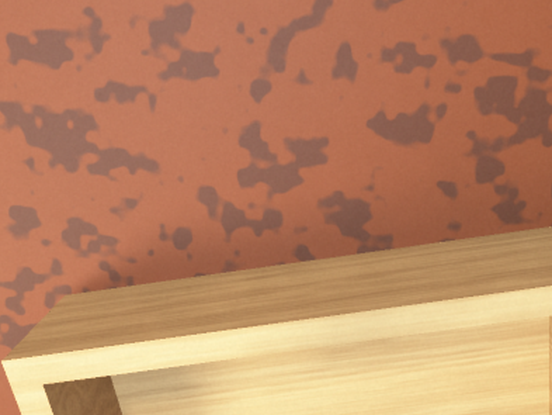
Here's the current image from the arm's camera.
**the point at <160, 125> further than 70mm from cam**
yep

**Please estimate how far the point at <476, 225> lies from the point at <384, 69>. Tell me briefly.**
Around 49mm, point to point.

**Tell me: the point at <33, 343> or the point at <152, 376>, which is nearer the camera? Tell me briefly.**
the point at <33, 343>

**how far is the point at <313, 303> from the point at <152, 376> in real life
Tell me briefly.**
The distance is about 64mm.

